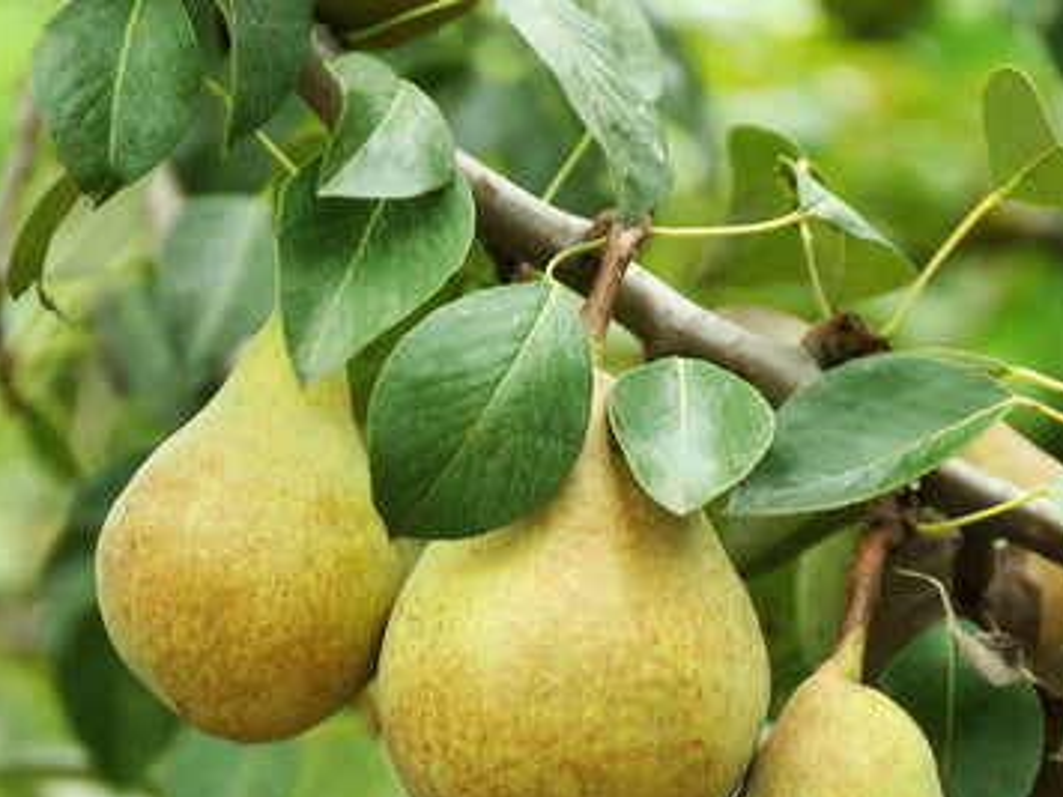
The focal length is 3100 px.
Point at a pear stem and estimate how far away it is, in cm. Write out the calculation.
Position in the image: (610, 276)
Opposite edges: (595, 353), (637, 219)
Apparent size = sqrt((637 - 595)^2 + (353 - 219)^2) = 140 px
True size: about 2.6 cm
Distance from the camera = focal length * true size / apparent size = 3100 * 2.6 / 140 = 57.6 cm
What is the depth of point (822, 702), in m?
0.577
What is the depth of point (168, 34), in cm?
55.7
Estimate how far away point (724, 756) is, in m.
0.541
